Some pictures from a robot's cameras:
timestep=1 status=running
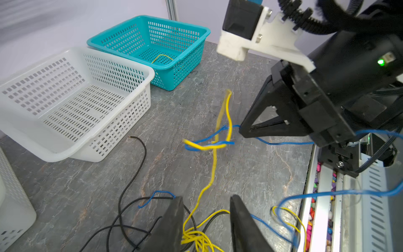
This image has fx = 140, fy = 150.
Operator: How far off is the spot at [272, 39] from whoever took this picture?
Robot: 135 mm
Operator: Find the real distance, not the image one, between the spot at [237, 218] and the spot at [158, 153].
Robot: 294 mm
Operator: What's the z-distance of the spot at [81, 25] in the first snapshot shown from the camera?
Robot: 467 mm
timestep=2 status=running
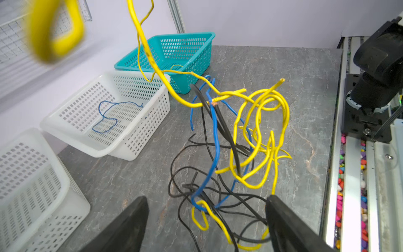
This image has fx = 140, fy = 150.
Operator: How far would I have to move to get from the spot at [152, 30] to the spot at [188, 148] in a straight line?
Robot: 622 mm
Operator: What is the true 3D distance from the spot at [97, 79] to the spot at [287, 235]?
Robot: 667 mm
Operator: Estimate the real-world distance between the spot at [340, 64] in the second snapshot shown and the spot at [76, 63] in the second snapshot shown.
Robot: 858 mm
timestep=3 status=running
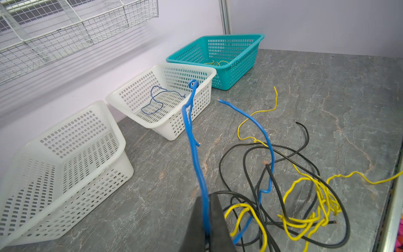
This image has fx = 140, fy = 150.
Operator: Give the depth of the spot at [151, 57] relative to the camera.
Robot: 626 mm
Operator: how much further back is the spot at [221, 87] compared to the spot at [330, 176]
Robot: 263 mm
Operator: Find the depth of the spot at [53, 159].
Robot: 470 mm
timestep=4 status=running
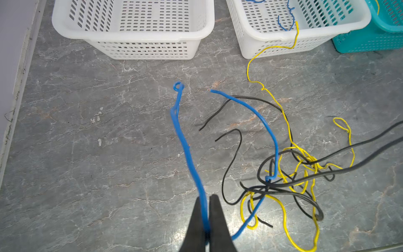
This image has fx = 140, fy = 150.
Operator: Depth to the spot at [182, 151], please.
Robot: 293 mm
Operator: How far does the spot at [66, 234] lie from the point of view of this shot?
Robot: 248 mm
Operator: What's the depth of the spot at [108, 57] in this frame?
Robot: 335 mm
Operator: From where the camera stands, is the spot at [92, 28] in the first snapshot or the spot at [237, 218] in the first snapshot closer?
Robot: the spot at [237, 218] in the first snapshot
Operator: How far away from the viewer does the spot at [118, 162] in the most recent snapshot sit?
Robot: 281 mm
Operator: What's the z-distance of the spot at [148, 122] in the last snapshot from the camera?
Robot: 303 mm
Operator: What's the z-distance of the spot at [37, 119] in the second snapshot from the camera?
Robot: 445 mm
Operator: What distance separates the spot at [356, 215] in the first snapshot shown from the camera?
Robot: 254 mm
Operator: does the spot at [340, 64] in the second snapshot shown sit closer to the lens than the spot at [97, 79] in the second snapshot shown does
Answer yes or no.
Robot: yes
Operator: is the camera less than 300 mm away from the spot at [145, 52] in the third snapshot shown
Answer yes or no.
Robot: no
